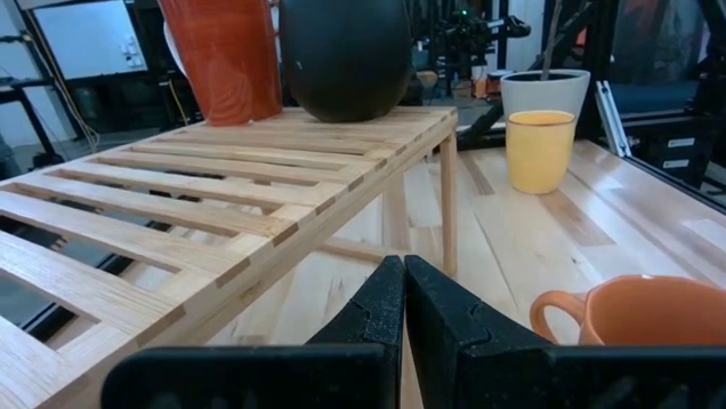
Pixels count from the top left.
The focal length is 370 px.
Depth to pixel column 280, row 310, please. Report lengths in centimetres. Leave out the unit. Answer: 36.3
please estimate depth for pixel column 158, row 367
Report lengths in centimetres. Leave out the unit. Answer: 3.5
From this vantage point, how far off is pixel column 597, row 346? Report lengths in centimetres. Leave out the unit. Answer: 3.6
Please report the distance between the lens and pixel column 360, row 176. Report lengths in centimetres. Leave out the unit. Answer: 18.4
